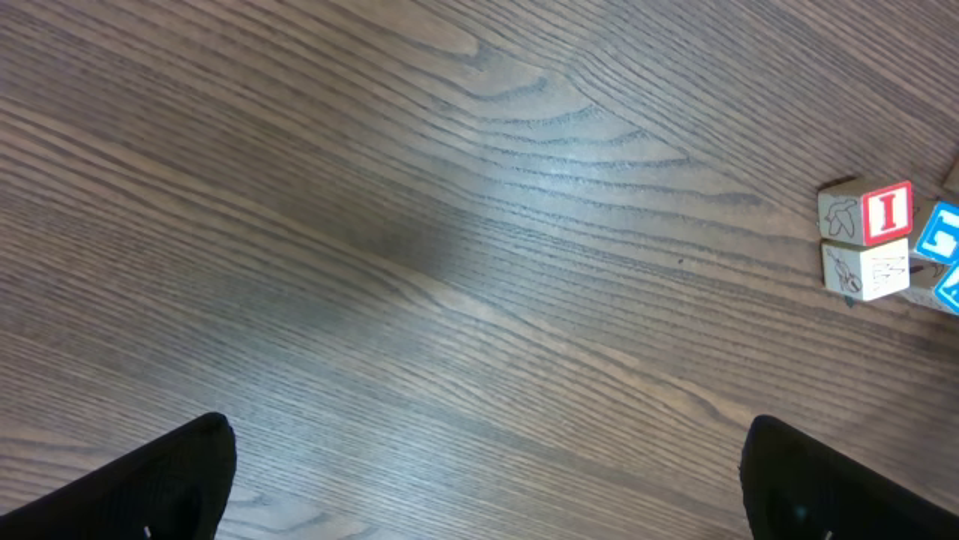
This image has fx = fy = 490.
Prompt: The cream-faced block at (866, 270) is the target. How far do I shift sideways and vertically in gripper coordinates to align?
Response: right by 8.6in / down by 1.9in

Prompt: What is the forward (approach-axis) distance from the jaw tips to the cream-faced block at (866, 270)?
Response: around 6.9in

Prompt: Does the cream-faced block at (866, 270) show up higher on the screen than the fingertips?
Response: yes

